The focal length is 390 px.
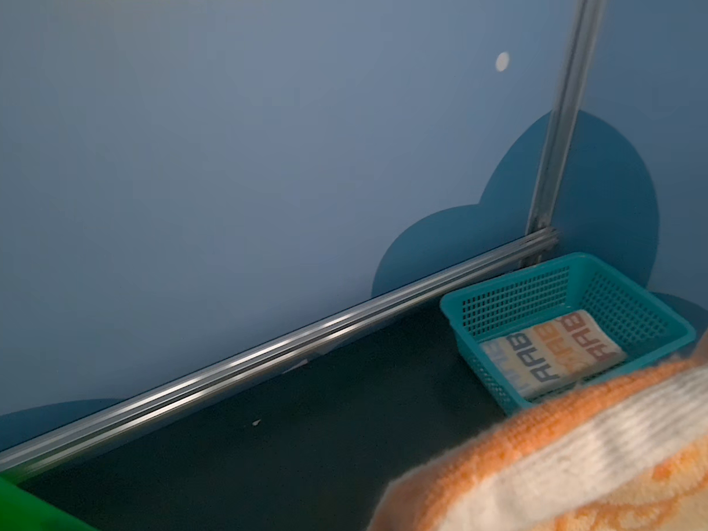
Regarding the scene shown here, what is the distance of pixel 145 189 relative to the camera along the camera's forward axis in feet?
1.591

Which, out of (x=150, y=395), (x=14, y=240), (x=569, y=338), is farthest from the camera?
(x=569, y=338)

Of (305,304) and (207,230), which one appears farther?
(305,304)

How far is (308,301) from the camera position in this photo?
66.5 cm

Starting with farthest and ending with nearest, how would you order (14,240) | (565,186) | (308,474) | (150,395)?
1. (565,186)
2. (150,395)
3. (308,474)
4. (14,240)

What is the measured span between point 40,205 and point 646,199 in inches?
31.17

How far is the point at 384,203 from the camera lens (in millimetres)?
637

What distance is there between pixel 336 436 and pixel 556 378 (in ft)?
1.188

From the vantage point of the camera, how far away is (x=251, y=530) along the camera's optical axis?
0.479 m

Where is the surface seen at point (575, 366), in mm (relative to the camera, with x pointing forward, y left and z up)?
(588, -373, -159)

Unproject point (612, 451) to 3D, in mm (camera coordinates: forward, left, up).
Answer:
(69, -53, -36)

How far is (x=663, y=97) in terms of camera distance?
52.5cm

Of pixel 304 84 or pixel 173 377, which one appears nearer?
pixel 304 84

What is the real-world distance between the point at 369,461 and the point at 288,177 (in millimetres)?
378

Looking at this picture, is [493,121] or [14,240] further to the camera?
[493,121]

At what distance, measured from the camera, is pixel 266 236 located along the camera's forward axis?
0.578 meters

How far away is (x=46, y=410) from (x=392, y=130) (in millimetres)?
567

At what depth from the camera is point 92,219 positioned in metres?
0.476

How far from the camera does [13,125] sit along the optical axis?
1.359 ft

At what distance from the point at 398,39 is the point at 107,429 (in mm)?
599

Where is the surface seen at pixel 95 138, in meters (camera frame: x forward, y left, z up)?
(0.443, 0.242, 0.111)

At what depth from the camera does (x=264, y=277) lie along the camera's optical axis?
0.608 metres

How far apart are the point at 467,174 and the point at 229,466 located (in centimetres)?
56.8
